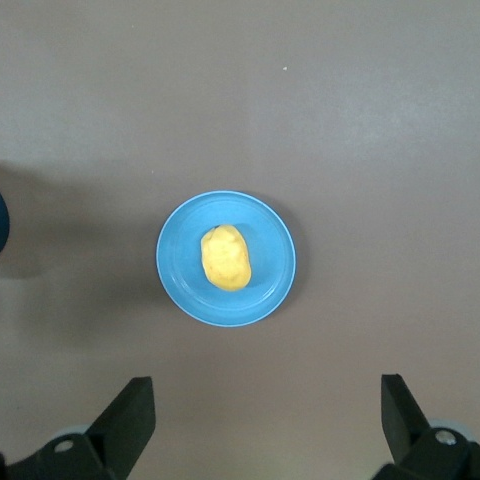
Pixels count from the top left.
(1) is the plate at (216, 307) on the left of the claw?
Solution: Yes
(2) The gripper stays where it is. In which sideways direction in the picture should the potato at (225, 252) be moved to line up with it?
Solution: right
